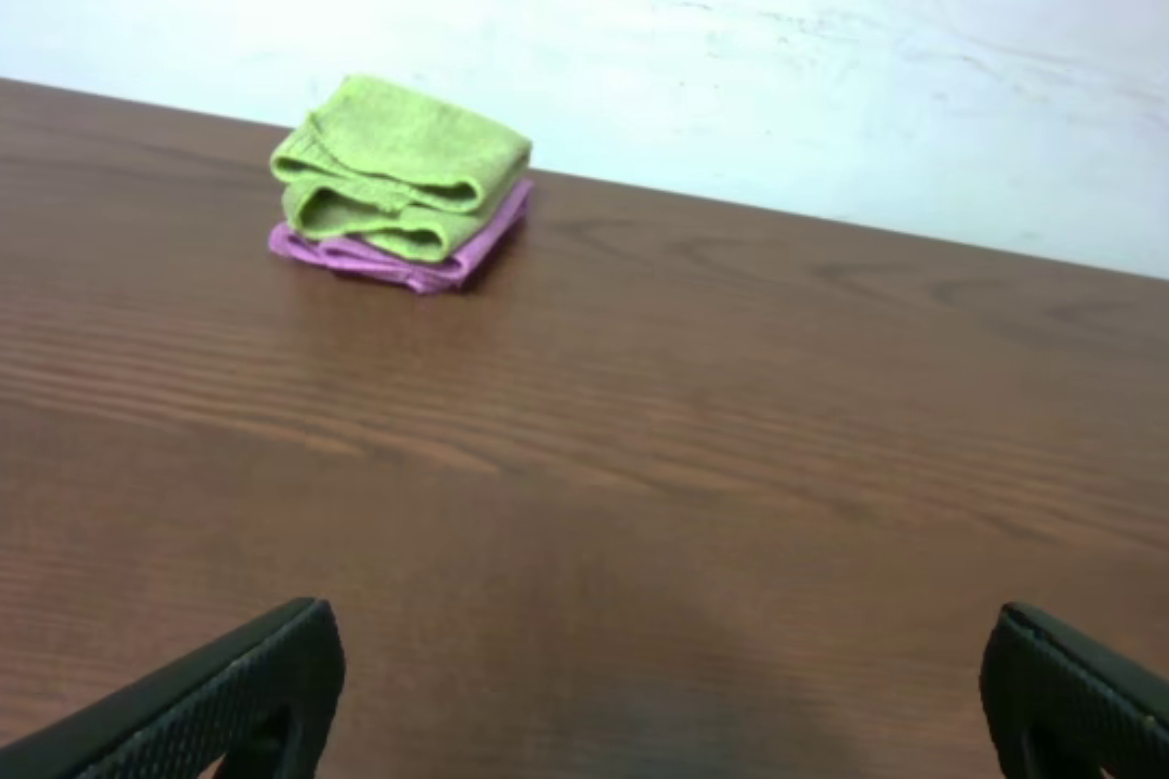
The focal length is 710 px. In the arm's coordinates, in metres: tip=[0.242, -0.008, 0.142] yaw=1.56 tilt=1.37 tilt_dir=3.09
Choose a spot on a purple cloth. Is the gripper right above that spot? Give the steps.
Purple cloth: pixel (351, 256)
Going straight down, the gripper lands: below the picture
Gap right in the picture ≈ -0.155 m
Gap up in the picture ≈ 0.313 m
Picture right, in the arm's axes = (cos(yaw), sin(yaw)) = (cos(1.56), sin(1.56)) = (0.011, 1.000)
Picture up, in the arm's axes = (-sin(yaw), cos(yaw)) = (-1.000, 0.011)
Move = gap right * picture right + gap up * picture up = -0.155 * (0.011, 1.000) + 0.313 * (-1.000, 0.011) = (-0.315, -0.152) m
New position = tip + move = (0.242, -0.008) + (-0.315, -0.152) = (-0.073, -0.160) m
Distance to move = sqrt((-0.315)^2 + (-0.152)^2) = 0.350 m
Lined up (within 0.02 m)? 0.350 >= 0.02, so no
